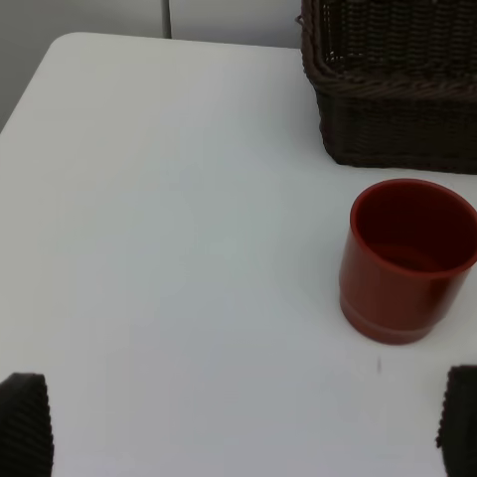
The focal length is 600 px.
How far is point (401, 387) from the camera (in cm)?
39.1
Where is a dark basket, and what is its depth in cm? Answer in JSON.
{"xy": [425, 83], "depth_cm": 43.4}
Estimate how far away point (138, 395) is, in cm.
38.1
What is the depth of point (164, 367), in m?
0.39
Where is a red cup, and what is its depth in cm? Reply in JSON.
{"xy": [416, 238], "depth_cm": 42.3}
